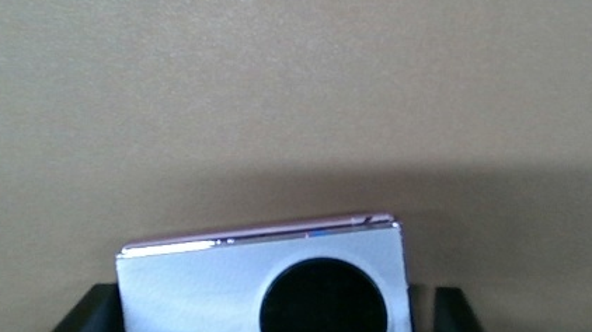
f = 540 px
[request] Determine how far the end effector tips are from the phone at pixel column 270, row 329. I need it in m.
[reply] About 0.033 m.
